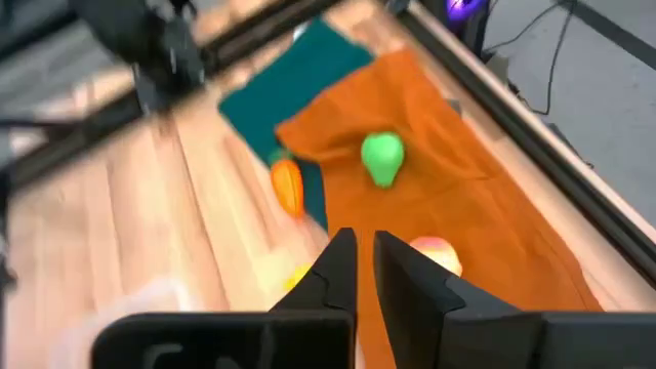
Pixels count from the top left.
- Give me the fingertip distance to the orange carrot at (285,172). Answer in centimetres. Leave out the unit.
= 30.9
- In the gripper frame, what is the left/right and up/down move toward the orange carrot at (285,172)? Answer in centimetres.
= 6.1 to the left, 7.2 down
